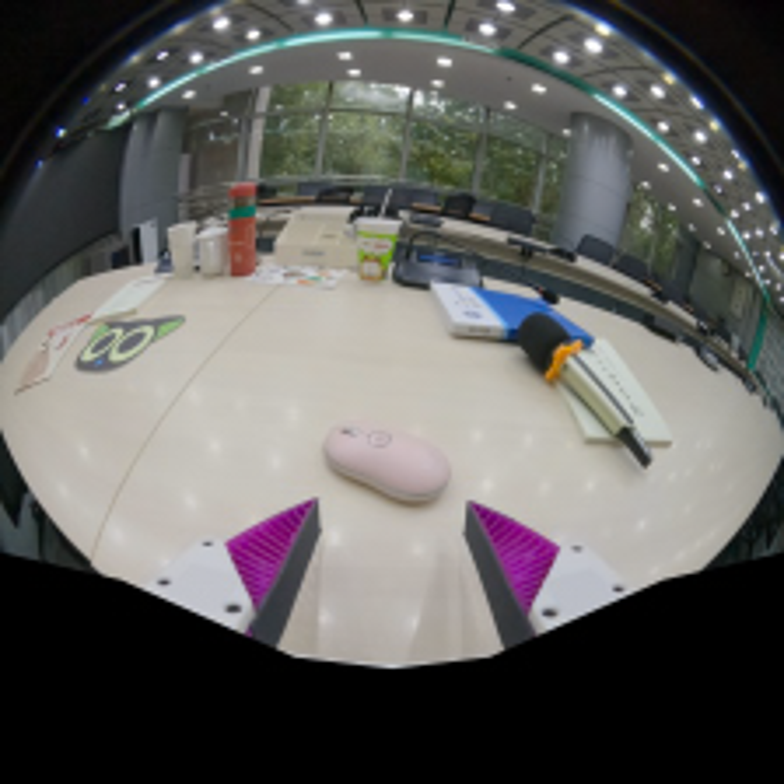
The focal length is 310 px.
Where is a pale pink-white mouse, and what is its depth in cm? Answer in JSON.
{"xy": [386, 463], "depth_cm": 22.9}
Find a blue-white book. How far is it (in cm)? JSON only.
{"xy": [467, 309], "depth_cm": 49.7}
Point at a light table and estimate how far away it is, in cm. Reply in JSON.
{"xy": [246, 386], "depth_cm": 31.5}
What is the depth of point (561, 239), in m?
3.330
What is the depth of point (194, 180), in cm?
351.7
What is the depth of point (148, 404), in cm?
26.6
